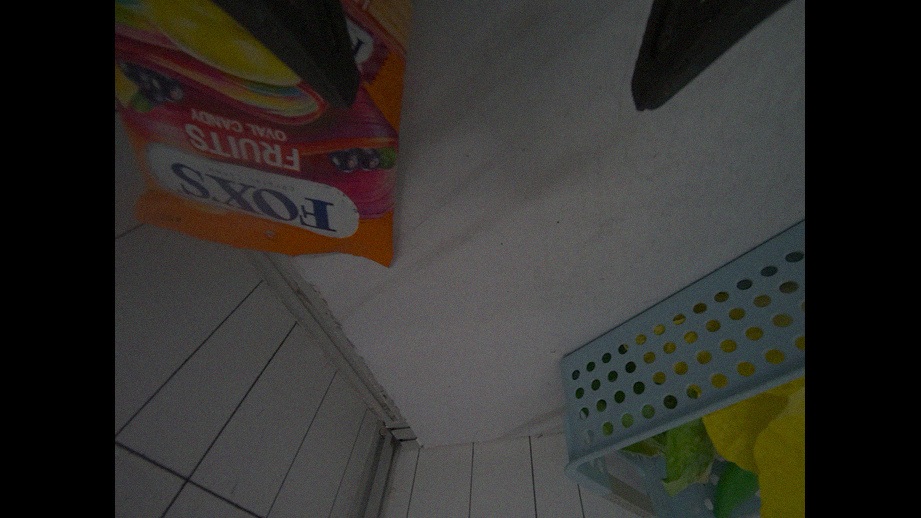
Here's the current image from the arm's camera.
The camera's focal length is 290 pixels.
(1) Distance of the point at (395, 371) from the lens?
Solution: The range from the camera to the point at (395, 371) is 295 mm.
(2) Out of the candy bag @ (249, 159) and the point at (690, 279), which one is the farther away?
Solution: Given the candy bag @ (249, 159) and the point at (690, 279), the farther one from the lens is the point at (690, 279).
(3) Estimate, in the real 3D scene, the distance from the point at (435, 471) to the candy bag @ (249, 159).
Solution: The estimated distance from the candy bag @ (249, 159) to the point at (435, 471) is 366 mm.
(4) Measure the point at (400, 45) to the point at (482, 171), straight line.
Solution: distance from the point at (400, 45) to the point at (482, 171) is roughly 69 mm
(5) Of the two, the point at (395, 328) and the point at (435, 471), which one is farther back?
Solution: Comparing the point at (435, 471) and the point at (395, 328), the more distant object is the point at (435, 471).
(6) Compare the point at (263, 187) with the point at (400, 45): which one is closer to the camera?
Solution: Between the point at (263, 187) and the point at (400, 45), the one more in the foreground is the point at (400, 45).
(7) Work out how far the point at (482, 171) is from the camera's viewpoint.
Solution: The z-distance from the camera to the point at (482, 171) is 173 mm.
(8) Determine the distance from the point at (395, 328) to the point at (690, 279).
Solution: Measured point to point, the point at (395, 328) and the point at (690, 279) are 240 mm apart.
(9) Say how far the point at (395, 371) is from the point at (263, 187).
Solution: The real-world distance between the point at (395, 371) and the point at (263, 187) is approximately 192 mm.
